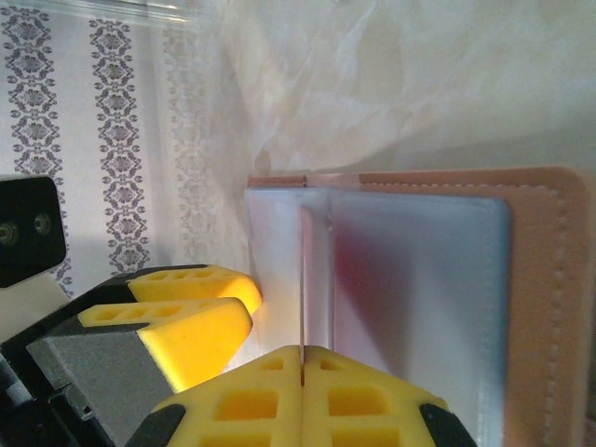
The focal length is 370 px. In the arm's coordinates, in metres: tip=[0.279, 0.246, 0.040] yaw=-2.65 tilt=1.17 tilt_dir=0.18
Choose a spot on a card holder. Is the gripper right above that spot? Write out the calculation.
Card holder: pixel (540, 279)
Where the gripper would land: (380, 346)
Gap right in the picture ≈ 0.041 m
Gap up in the picture ≈ 0.032 m
Picture right, in the arm's axes = (cos(yaw), sin(yaw)) = (cos(-2.65), sin(-2.65)) = (-0.882, -0.472)
Picture up, in the arm's axes = (-sin(yaw), cos(yaw)) = (0.472, -0.882)
Move = gap right × picture right + gap up × picture up = 0.041 × (-0.882, -0.472) + 0.032 × (0.472, -0.882) = (-0.021, -0.048) m
New position = tip + move = (0.279, 0.246) + (-0.021, -0.048) = (0.258, 0.198) m
Distance to move = √((-0.021)² + (-0.048)²) = 0.052 m
Lined up (within 0.02 m)? 0.052 ≥ 0.02, so no
